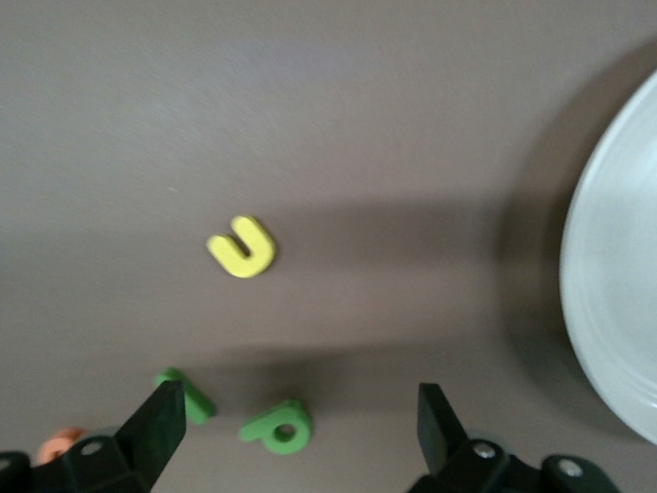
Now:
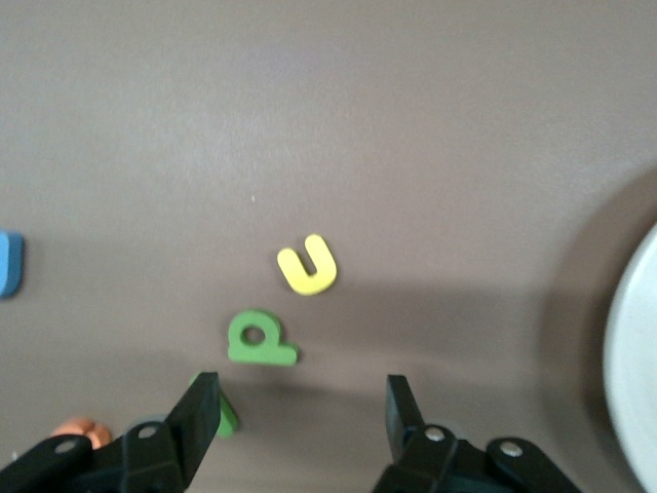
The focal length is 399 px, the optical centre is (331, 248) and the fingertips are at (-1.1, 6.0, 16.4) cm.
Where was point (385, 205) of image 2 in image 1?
[310, 170]
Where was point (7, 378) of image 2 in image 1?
out of view
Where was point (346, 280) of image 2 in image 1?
[286, 254]
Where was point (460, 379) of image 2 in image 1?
[423, 332]
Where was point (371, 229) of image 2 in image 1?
[300, 198]
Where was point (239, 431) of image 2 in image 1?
[215, 416]
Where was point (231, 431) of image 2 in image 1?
[206, 418]
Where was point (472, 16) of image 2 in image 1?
out of view
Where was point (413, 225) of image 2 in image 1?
[344, 185]
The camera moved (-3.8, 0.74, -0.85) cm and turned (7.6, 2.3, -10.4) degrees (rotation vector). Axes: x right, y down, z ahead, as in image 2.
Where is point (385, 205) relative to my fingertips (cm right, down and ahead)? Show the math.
In image 1: (310, 170)
Lens distortion: small
Without the rotation = (310, 170) rotated by (-7.6, -2.3, 10.4) degrees = (304, 220)
Shift in x = 304 - 385 = -81 px
Pixels from centre = 304 - 331 = -27 px
Depth = (focal length × move right - pixels from centre × move ahead) / shift = (399 × (-3.8) - (-27) × (-0.85)) / (-81) = (-1516.2 - 22.95) / (-81) = -1539.15 / (-81) = 19.0 cm
Right of the camera = (x - centre x) × depth / focal length = (385 - 331) × 19.0 / 399 = 2.6 cm
Down from the camera = (y - centre y) × depth / focal length = (205 - 248) × 19.0 / 399 = -2.0 cm
From the fingertips = (right, down, depth) - fingertips = (2.6, -2.0, 19.0) - (-1.1, 6.0, 16.4) = (3.7, -8.0, 2.6) cm
Between the fingers? no
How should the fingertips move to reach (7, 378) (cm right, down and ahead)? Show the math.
In image 1: out of view, so can't triangulate
Estimated depth ≈ 19.5 cm
Right of the camera ≈ -16.0 cm
Down from the camera ≈ 6.5 cm
From the fingertips = (right, down, depth) - fingertips = (-16.0, 6.5, 19.5) - (-1.1, 6.0, 16.4) = (-14.9, 0.5, 3.1) cm
Between the fingers? no
